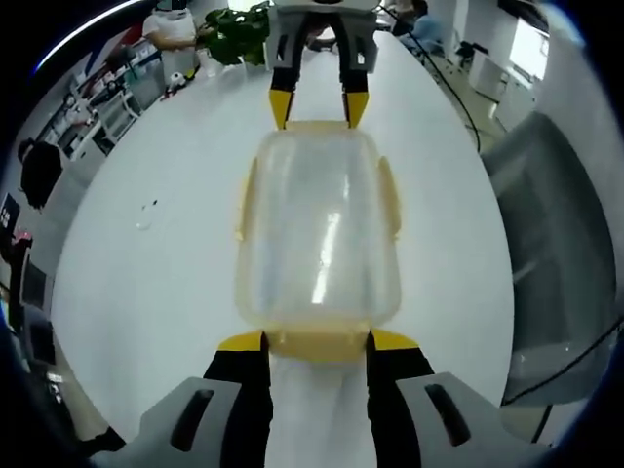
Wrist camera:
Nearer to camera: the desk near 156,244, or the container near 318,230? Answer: the container
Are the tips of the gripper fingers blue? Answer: No, they are yellow.
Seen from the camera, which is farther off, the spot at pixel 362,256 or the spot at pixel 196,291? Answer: the spot at pixel 196,291
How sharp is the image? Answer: It is rather soft and blurry, especially in the background.
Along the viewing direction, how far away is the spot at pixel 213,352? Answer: 18.3 cm
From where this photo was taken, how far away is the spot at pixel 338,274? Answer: 17.6 cm
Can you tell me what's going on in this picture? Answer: Two grippers with yellow tips are at opposite ends of a clear plastic container with yellowish edges over a white table, with people and equipment in the room behind.
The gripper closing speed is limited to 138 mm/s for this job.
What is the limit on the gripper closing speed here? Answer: The gripper closing speed is limited to 138 mm/s.
